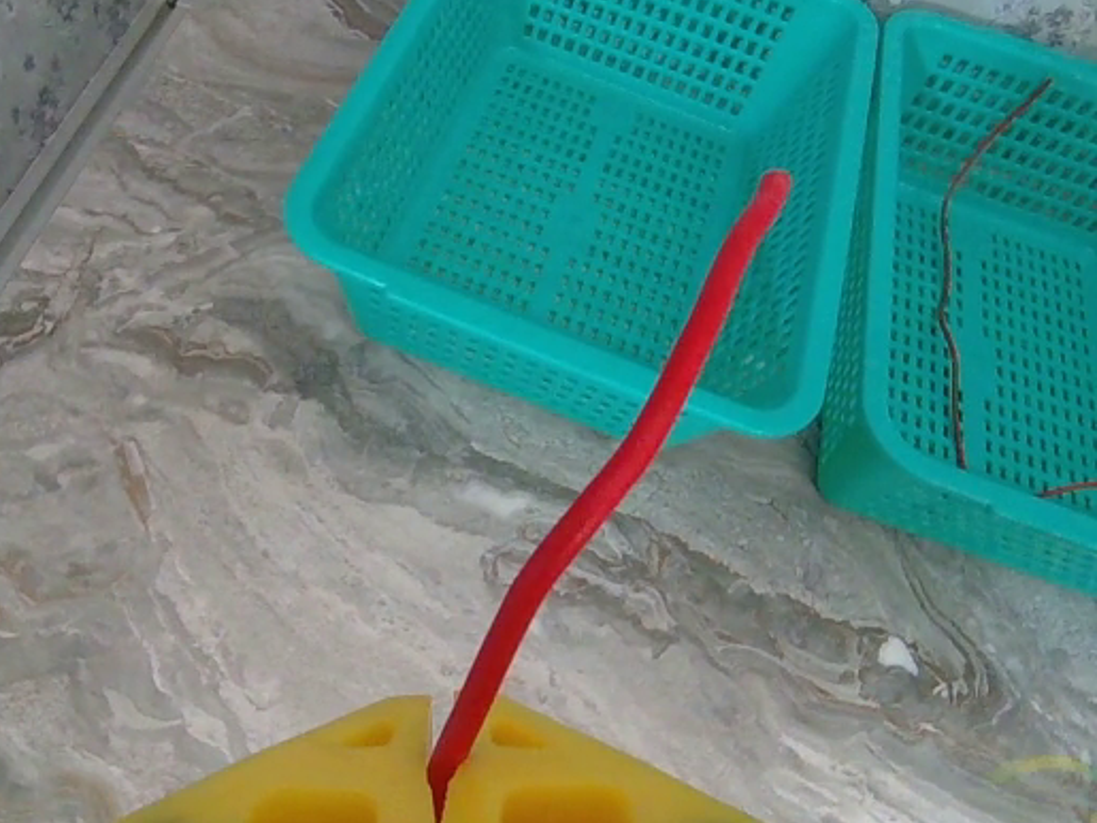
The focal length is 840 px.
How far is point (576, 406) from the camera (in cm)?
44.1
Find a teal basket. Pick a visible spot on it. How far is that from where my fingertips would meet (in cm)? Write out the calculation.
Where the fingertips would meet: pixel (437, 746), depth ≈ 9.3 cm
Teal basket: pixel (522, 190), depth ≈ 54.7 cm
Ahead = object depth − fingertip depth = 54.7 − 9.3 = 45.4 cm
Right of the fingertips ≈ 6.2 cm
Down from the fingertips ≈ -19.3 cm
Distance = √(ahead² + right² + down²) = √(45.4² + 6.2² + (-19.3)²) = 49.7 cm
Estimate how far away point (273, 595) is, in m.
0.407
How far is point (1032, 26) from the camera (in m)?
0.543
